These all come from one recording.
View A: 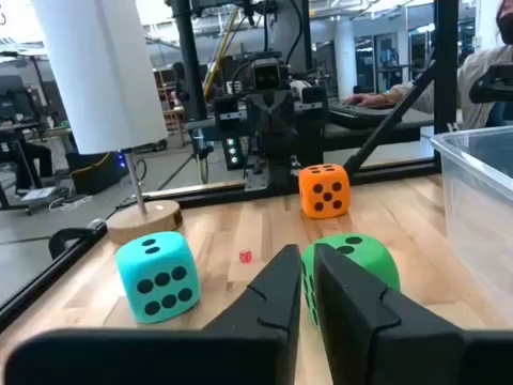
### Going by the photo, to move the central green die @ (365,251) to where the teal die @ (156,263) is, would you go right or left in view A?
Left

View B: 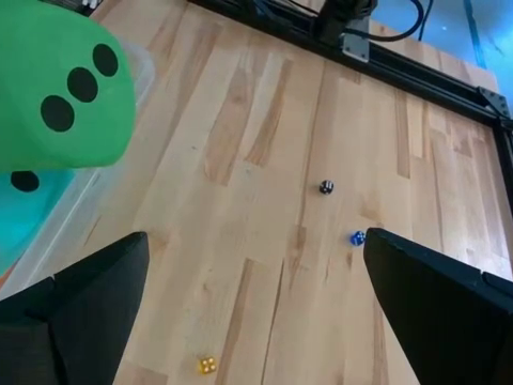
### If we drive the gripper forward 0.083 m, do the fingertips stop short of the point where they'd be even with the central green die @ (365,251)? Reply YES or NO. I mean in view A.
YES

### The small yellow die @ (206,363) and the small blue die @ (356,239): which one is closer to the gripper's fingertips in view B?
The small yellow die

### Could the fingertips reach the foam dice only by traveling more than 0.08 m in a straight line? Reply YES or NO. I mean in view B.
YES

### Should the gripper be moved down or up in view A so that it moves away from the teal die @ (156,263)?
Up

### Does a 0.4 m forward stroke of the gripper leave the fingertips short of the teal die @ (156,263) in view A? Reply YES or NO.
NO

